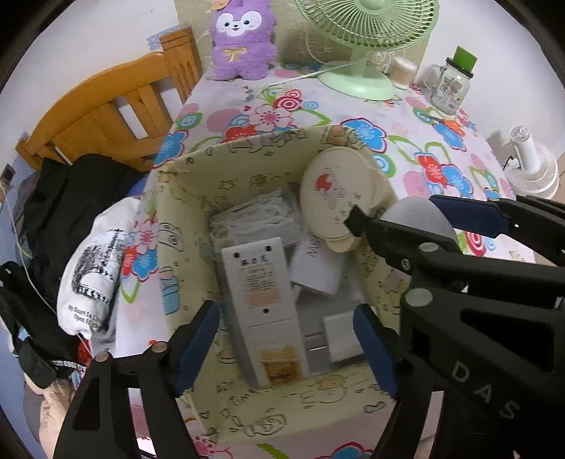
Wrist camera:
Input: Please estimate how far the spot at 391,234 lies from the spot at 206,374. [inches] Just the number.
Output: 4.9
Input: Quick one: depth of the spot at 469,215 (inches)? Just the number.
Output: 3.4
Input: The spot at 245,303 or the spot at 391,234: which one is nearer the camera?
Output: spot at 391,234
Input: If I'm looking through this camera, how far away is the spot at 206,374 (inches)? Just the number.
Output: 4.1
Input: Guess how far the spot at 217,151 is from the lens. [inches] Just the number.
Output: 5.7
Input: Which is farther out, the spot at 350,125 or the spot at 364,155?
Output: spot at 350,125
Input: How much is the distance from the spot at 217,151 to the spot at 350,125 (inches)? Just the number.
Output: 9.6
Input: So how far is the spot at 364,155 from the spot at 245,303 (inches)? Just the number.
Output: 5.5
